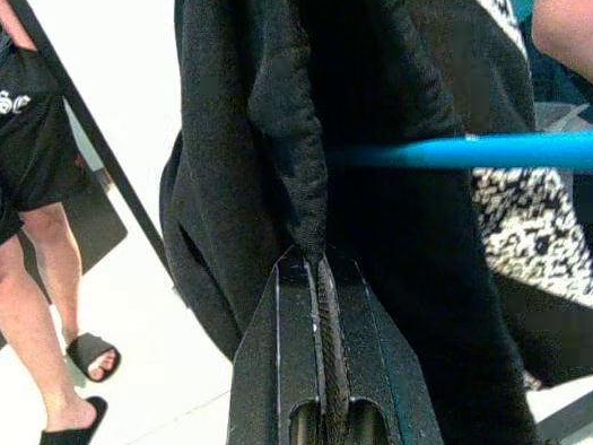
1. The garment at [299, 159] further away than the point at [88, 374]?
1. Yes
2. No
2
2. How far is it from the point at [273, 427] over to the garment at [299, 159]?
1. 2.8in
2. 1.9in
2
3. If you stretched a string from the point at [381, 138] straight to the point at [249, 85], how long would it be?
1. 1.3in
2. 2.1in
1
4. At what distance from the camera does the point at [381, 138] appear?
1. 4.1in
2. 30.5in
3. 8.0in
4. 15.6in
1
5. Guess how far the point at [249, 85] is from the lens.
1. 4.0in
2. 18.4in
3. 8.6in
1
